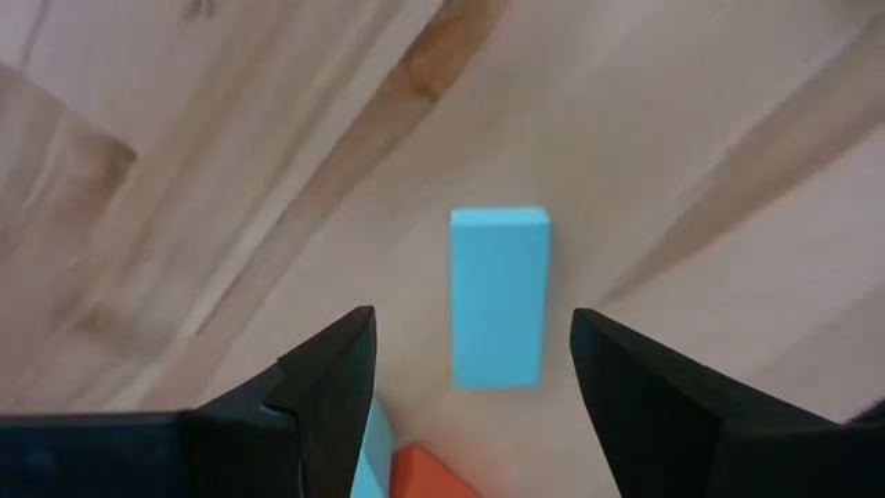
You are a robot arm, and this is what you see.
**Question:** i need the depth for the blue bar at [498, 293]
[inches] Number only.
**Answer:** 6

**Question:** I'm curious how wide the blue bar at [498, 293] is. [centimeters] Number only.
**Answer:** 3

